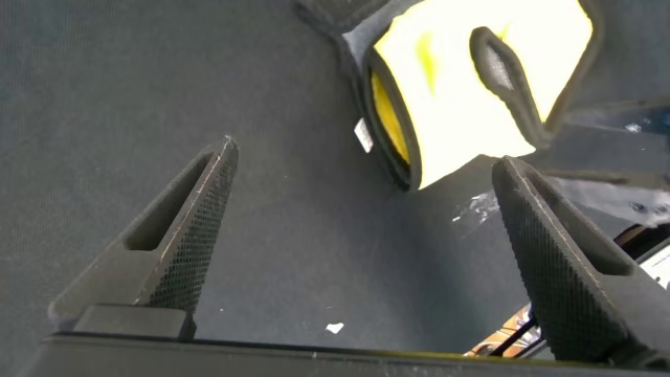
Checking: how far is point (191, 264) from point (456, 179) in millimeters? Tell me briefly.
About 274 mm, straight-line.

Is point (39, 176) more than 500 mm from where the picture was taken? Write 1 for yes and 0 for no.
0

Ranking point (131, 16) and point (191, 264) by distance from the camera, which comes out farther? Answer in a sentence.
It would be point (131, 16).

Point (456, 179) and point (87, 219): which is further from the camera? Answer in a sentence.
Point (456, 179) is further away.

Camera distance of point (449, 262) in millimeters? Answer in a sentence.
It's 332 mm away.

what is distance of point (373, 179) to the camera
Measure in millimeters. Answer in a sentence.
The camera is 293 mm from point (373, 179).

